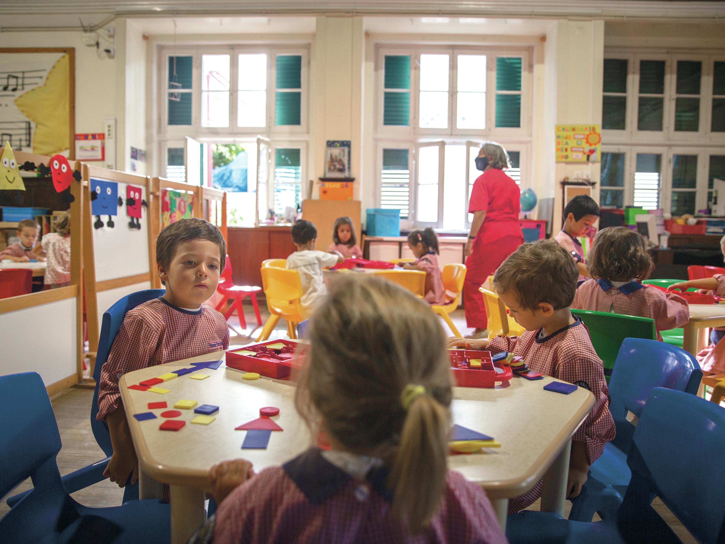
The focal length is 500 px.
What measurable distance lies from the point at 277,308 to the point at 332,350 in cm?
304

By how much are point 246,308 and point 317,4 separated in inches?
149

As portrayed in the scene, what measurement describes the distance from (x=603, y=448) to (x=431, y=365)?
1028 mm

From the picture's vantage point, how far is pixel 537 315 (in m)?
1.39

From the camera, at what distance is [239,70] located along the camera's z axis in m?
6.75

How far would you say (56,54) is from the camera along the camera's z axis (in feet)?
20.6

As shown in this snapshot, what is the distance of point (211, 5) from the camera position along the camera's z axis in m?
6.08

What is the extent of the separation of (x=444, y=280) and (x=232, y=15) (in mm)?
4290

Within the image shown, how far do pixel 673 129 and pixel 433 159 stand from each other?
324cm

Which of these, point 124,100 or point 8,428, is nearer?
point 8,428

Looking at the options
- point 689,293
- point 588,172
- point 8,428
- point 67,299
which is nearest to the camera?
point 8,428

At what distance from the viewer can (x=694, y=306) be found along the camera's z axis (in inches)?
90.0

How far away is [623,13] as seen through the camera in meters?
5.93

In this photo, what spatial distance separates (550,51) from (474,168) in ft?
5.51

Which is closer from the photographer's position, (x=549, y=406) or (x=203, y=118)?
(x=549, y=406)

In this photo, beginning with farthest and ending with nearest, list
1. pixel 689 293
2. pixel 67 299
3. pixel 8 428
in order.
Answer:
1. pixel 67 299
2. pixel 689 293
3. pixel 8 428

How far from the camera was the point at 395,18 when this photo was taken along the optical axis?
6085 mm

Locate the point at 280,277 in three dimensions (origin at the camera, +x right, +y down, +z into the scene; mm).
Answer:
(-572, 36, 3510)

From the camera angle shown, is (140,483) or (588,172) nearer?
(140,483)

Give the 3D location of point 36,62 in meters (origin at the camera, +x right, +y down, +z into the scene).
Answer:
(-4.09, -2.63, 6.30)

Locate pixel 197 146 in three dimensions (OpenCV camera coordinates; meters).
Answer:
(-2.18, -1.65, 6.58)

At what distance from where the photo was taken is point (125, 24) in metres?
6.18

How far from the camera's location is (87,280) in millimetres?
3172
